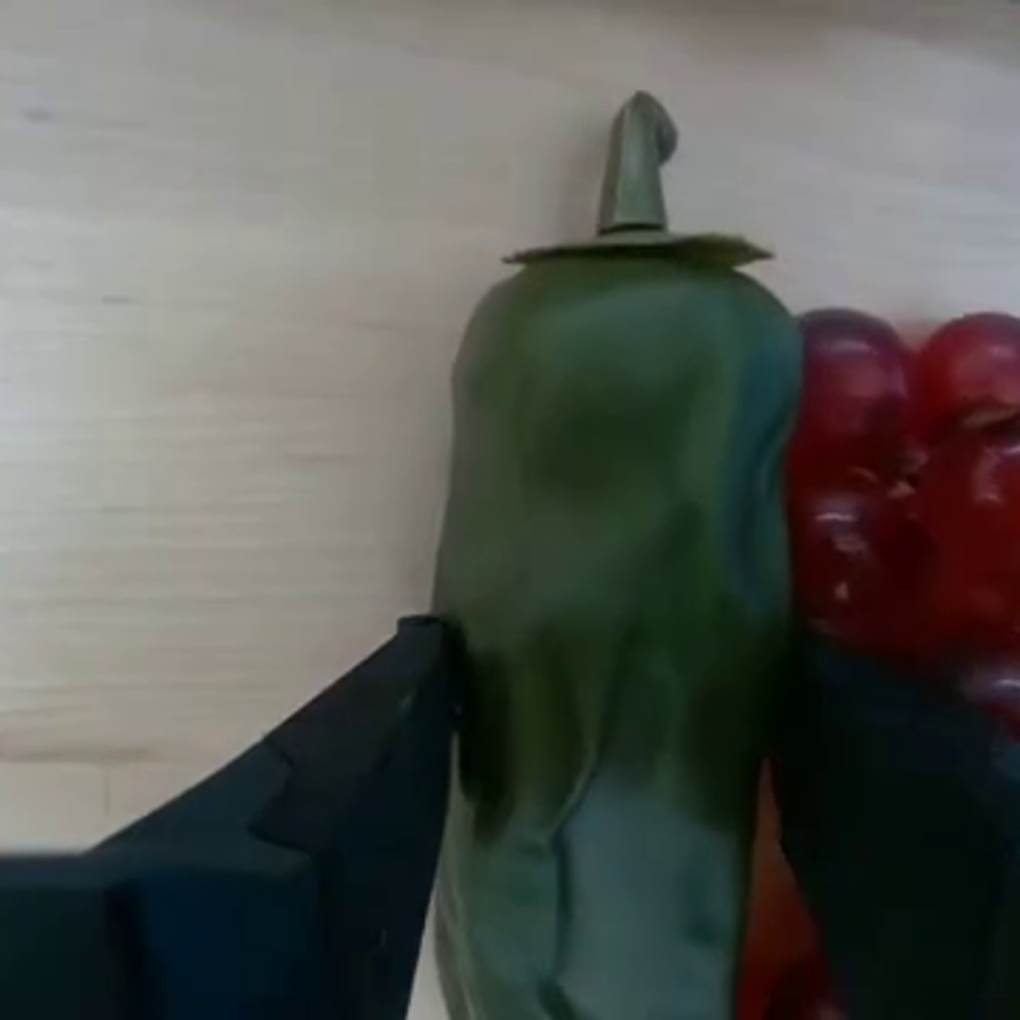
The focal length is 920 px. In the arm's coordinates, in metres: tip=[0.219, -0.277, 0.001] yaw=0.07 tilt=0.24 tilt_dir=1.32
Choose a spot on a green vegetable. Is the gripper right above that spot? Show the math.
Green vegetable: at (613, 539)
Where the gripper would land: (592, 668)
Gap right in the image: about -0.003 m
Gap up in the image: about 0.019 m
Image right, in the arm's axes = (cos(yaw), sin(yaw)) = (cos(0.07), sin(0.07)) = (0.998, 0.070)
Image up, in the arm's axes = (-sin(yaw), cos(yaw)) = (-0.070, 0.998)
Move = gap right * image right + gap up * image up = -0.003 * (0.998, 0.070) + 0.019 * (-0.070, 0.998) = (-0.004, 0.019) m
New position = tip + move = (0.219, -0.277) + (-0.004, 0.019) = (0.215, -0.258) m
Length of the move = sqrt((-0.004)^2 + 0.019^2) = 0.019 m
Lined up (within 0.02 m)? 0.019 < 0.02, so yes
